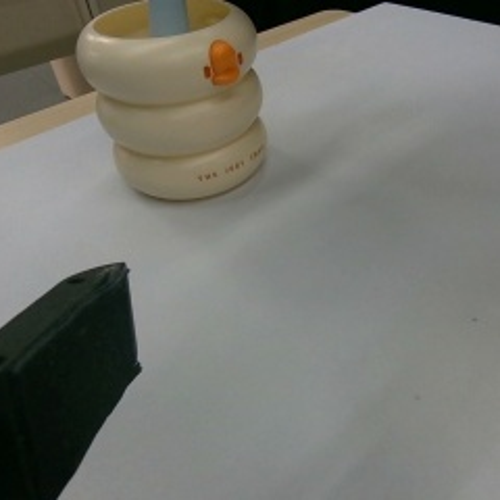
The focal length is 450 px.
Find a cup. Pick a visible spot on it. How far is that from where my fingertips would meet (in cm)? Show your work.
Where the fingertips would meet: at (338, 280), depth ≈ 11.4 cm
Cup: at (176, 82), depth ≈ 23.8 cm
Ahead = object depth - fingertip depth = 23.8 - 11.4 = 12.4 cm
Right of the fingertips ≈ -7.5 cm
Down from the fingertips ≈ -9.6 cm
Straight-line distance = sqrt(ahead^2 + right^2 + down^2) = sqrt(12.4^2 + (-7.5)^2 + (-9.6)^2) = 17.4 cm
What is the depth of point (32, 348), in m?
0.064
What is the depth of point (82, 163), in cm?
34.0
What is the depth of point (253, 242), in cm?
26.7
